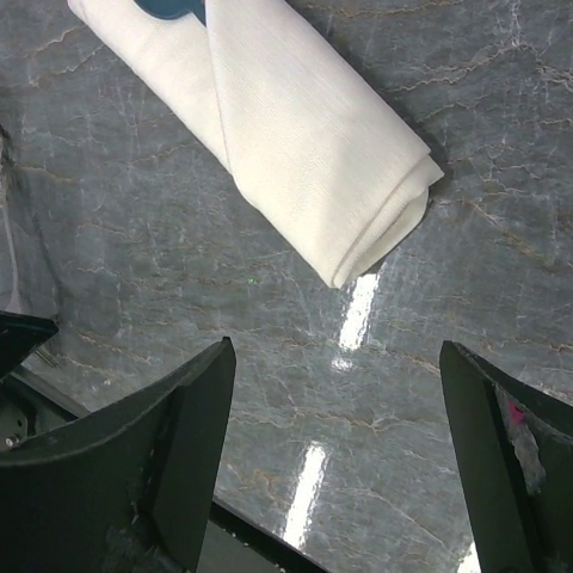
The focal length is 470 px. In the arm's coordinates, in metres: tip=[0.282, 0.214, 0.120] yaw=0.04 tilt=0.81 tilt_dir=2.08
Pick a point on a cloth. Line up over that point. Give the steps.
Cloth: at (316, 152)
Where the gripper would land: (426, 296)
Offset right in the picture: about -0.045 m
Offset up in the picture: about 0.073 m
Picture right, in the arm's axes = (cos(yaw), sin(yaw)) = (cos(0.04), sin(0.04)) = (0.999, 0.040)
Picture up, in the arm's axes = (-sin(yaw), cos(yaw)) = (-0.040, 0.999)
Move = offset right * picture right + offset up * picture up = -0.045 * (0.999, 0.040) + 0.073 * (-0.040, 0.999) = (-0.048, 0.071) m
New position = tip + move = (0.282, 0.214) + (-0.048, 0.071) = (0.234, 0.285) m
Length of the move = sqrt((-0.048)^2 + 0.071^2) = 0.086 m
Lined up to begin with (within 0.02 m)? 0.086 >= 0.02, so no
